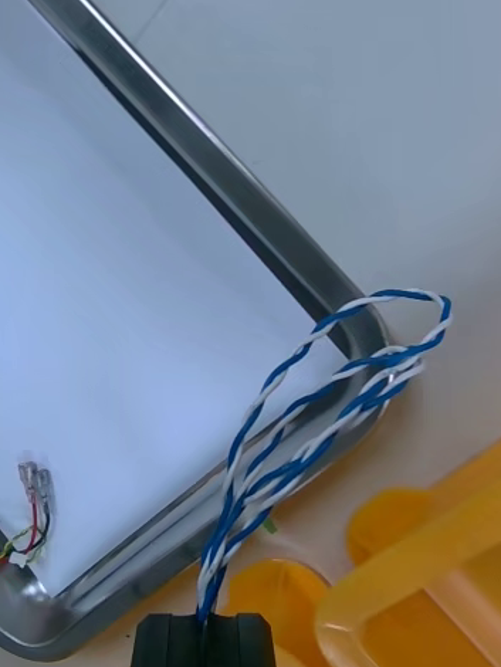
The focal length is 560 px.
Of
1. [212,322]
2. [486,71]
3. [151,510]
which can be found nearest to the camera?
[486,71]

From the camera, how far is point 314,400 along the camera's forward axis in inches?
9.23

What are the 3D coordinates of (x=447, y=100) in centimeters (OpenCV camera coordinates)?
(7.1, -8.5, 21.2)

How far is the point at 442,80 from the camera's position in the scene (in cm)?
21.1

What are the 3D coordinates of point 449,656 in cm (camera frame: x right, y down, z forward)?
(8.5, 13.9, 23.9)

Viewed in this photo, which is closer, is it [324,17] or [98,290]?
[324,17]

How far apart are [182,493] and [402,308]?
0.131 m

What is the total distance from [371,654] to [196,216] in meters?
0.177

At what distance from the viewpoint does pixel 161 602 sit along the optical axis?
0.924ft

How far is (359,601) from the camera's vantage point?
183mm

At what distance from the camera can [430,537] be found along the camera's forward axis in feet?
0.569

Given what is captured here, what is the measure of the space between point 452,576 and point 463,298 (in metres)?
0.120

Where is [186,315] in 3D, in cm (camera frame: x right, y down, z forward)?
(-2.8, -0.8, 24.7)

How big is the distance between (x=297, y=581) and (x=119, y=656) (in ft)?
0.405

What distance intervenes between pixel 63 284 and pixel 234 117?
108 millimetres

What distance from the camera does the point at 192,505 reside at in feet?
0.846

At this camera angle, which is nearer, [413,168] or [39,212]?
[413,168]

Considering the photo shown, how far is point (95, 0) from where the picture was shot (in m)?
0.233

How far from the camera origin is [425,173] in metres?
0.218

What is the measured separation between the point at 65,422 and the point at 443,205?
0.196 meters

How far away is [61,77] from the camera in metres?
0.240

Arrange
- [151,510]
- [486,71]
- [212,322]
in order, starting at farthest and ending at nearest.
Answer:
[151,510]
[212,322]
[486,71]

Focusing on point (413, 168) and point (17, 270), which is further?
point (17, 270)
